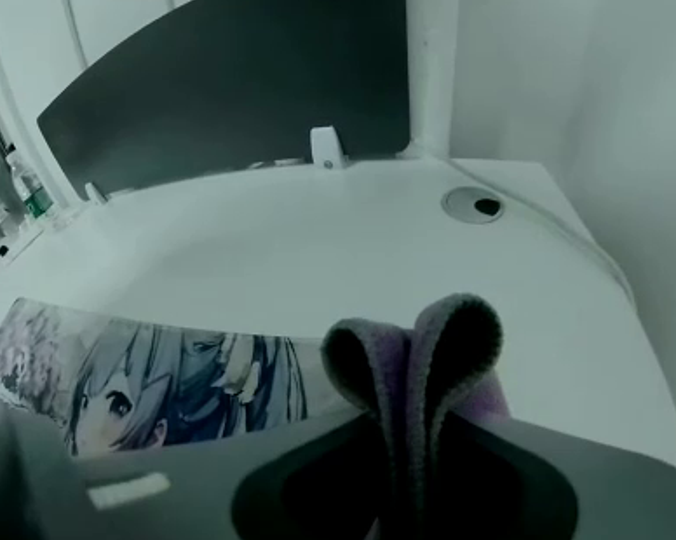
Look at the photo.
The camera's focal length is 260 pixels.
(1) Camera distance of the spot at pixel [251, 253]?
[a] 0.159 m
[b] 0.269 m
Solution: b
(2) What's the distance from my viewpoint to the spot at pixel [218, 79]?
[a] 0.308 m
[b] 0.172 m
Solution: a
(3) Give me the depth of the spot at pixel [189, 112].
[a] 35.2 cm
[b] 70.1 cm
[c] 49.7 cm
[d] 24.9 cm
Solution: a
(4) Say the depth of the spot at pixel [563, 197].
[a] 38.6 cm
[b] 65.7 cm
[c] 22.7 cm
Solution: c
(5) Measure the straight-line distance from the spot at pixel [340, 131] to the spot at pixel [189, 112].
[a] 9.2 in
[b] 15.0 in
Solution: a
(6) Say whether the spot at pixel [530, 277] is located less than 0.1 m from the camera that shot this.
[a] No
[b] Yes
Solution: a
